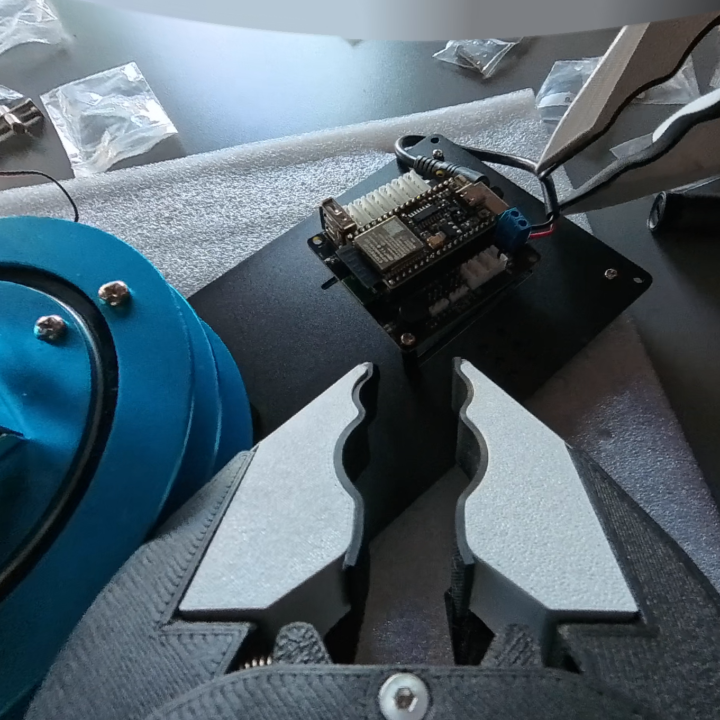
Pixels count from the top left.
<question>Is it more than 40cm from the camera to the black plate at (586, 303)?</question>
<answer>no</answer>
<question>Answer this for the image: the small metal coupling at (14, 119) closer to the camera than the blue screw terminal at (515, 226)?</question>
<answer>no</answer>
<question>Estimate how far from the lens pixel (342, 553) is. Answer in a sentence.</question>
<answer>That's 7.0cm.</answer>
<question>For this image, determine the depth of the white foam sheet at (239, 182). Answer in a sentence.</question>
<answer>The depth is 24.1cm.</answer>
<question>depth from camera for pixel (660, 187)
Tell me briefly.</question>
<answer>Roughly 15.6cm from the viewpoint.</answer>
<question>Checking: how far is the circuit board at (427, 248) from my camera right now? Answer in a sentence.</question>
<answer>The depth is 15.0cm.</answer>
